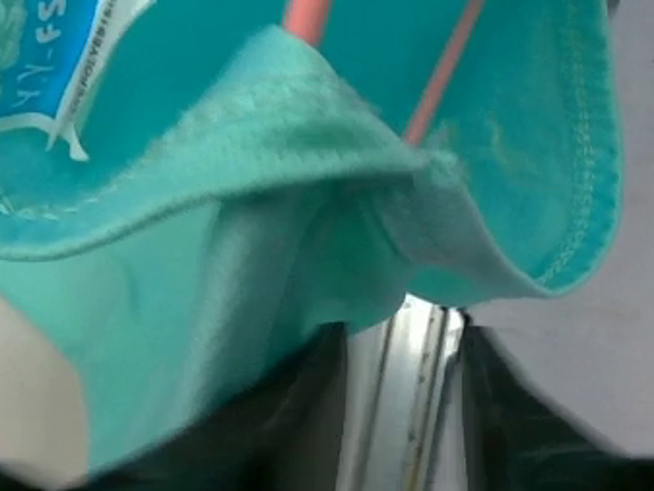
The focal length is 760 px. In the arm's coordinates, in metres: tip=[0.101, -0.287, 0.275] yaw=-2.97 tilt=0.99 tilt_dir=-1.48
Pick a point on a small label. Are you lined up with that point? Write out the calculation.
Small label: at (80, 10)
Where the gripper would land, going straight down: (362, 336)
Offset right in the picture ≈ -0.046 m
Offset up in the picture ≈ 0.043 m
Picture right, in the arm's axes = (cos(yaw), sin(yaw)) = (cos(-2.97), sin(-2.97)) = (-0.985, -0.171)
Picture up, in the arm's axes = (-sin(yaw), cos(yaw)) = (0.171, -0.985)
Move = offset right * picture right + offset up * picture up = -0.046 * (-0.985, -0.171) + 0.043 * (0.171, -0.985) = (0.053, -0.034) m
Target = tip + move = (0.101, -0.287) + (0.053, -0.034) = (0.154, -0.321) m
Length of the move = sqrt(0.053^2 + (-0.034)^2) = 0.063 m
Lined up (within 0.02 m)? 0.063 >= 0.02, so no
